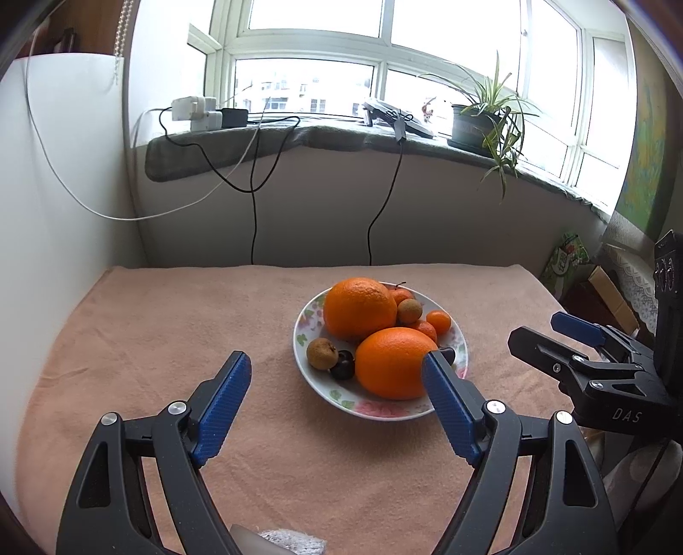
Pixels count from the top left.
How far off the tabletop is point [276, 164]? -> 130 mm
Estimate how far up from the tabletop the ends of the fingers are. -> 113 mm
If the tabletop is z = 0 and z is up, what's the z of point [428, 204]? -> 64 mm
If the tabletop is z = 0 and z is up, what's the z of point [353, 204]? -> 53 mm
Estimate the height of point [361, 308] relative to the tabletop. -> 65 mm
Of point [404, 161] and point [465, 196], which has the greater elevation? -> Point [404, 161]
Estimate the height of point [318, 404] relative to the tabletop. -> 0 mm
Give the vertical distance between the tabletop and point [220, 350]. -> 0 mm
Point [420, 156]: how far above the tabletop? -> 162 mm
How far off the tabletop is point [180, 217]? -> 31 mm
